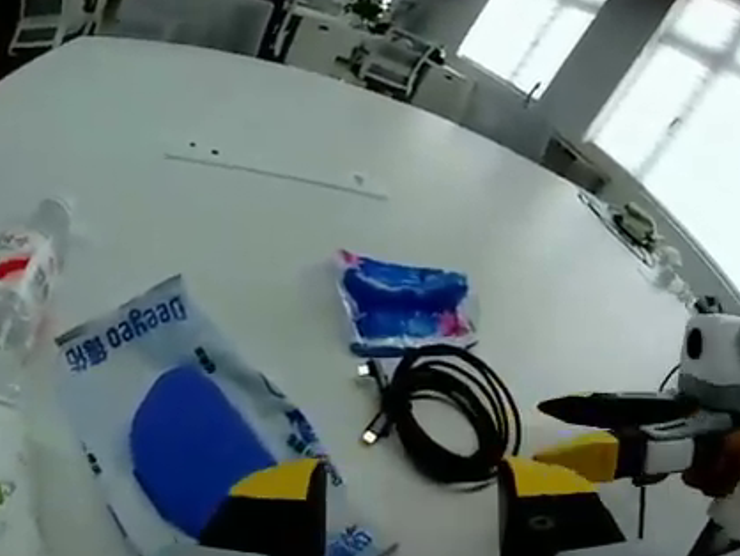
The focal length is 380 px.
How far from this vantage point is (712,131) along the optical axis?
1451 millimetres

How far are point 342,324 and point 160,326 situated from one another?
5.70 inches

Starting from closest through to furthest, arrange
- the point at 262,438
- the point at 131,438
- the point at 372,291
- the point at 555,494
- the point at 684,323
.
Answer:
the point at 555,494
the point at 131,438
the point at 262,438
the point at 372,291
the point at 684,323

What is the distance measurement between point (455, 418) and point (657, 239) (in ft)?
5.17

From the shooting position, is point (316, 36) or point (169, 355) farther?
point (316, 36)

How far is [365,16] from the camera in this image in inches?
113.59

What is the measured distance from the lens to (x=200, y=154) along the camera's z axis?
15.64 inches

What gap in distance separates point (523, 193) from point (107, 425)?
2.926 feet

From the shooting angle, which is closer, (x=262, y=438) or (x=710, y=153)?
(x=262, y=438)

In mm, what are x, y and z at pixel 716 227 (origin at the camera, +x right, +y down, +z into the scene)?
(1999, -343, 1475)

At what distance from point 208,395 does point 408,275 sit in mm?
235

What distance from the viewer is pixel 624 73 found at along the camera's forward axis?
1987 mm

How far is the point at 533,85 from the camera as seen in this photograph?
2.82 metres

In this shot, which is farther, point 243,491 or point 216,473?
point 216,473

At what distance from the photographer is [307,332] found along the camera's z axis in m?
0.28

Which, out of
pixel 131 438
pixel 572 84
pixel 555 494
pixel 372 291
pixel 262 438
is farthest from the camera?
pixel 572 84

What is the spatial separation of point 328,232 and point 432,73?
3.19m

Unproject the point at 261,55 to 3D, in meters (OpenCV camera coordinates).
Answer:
(-0.862, -1.673, 2.391)

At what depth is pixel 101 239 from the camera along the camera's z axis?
0.25 m

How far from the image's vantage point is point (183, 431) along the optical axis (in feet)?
0.58

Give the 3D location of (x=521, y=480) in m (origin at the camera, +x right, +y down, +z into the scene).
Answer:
(0.040, 0.055, 0.085)

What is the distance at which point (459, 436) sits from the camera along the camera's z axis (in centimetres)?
26.3

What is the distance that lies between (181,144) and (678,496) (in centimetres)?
76.3
